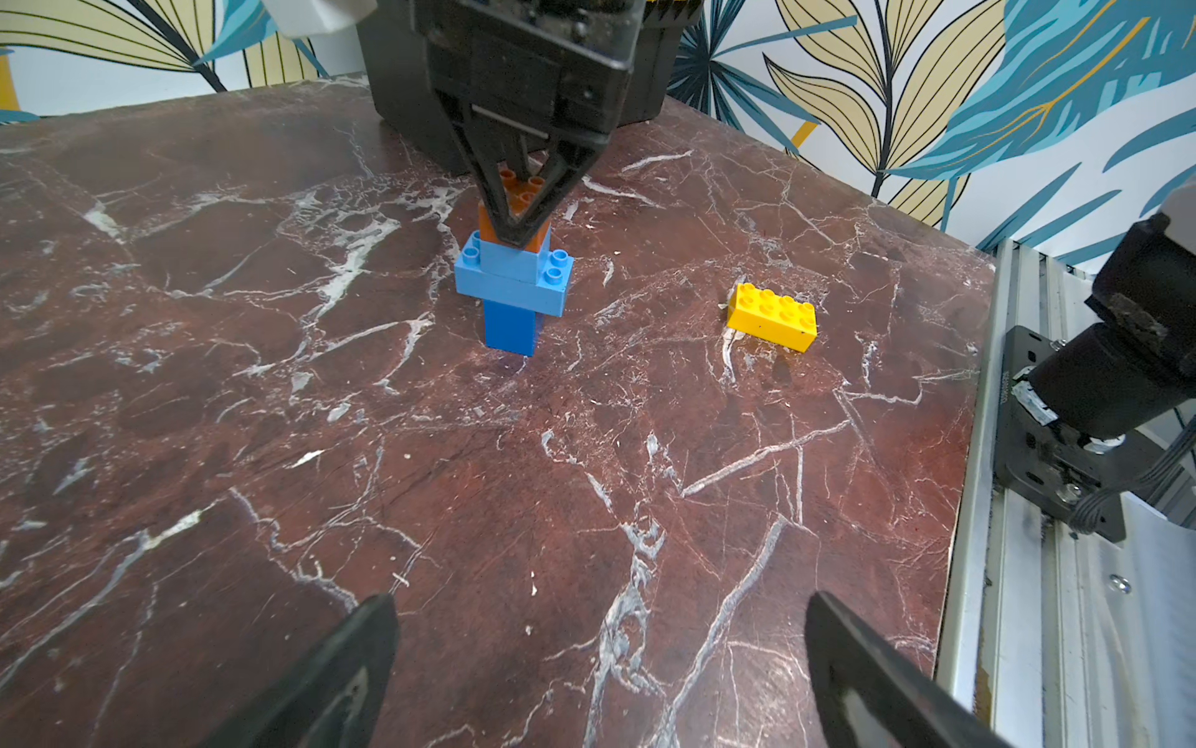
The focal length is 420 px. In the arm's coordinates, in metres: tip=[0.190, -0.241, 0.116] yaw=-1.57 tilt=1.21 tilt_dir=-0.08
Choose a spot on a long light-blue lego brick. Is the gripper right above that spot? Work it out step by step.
Long light-blue lego brick: pixel (542, 297)
Spot straight below the gripper: (548, 682)
Gap right in the image ~ -0.021 m
Gap up in the image ~ 0.165 m
Image right, in the arm's axes = (cos(yaw), sin(yaw)) = (cos(-1.57), sin(-1.57)) = (0.001, -1.000)
Image up, in the arm's axes = (-sin(yaw), cos(yaw)) = (1.000, 0.001)
Move = gap right * image right + gap up * image up = -0.021 * (0.001, -1.000) + 0.165 * (1.000, 0.001) = (0.165, 0.021) m
Goal = tip + move = (0.190, -0.241) + (0.165, 0.021) = (0.355, -0.220) m
Distance to move = sqrt(0.165**2 + 0.021**2) = 0.166 m
Lined up (within 0.02 m)? 0.166 >= 0.02, so no
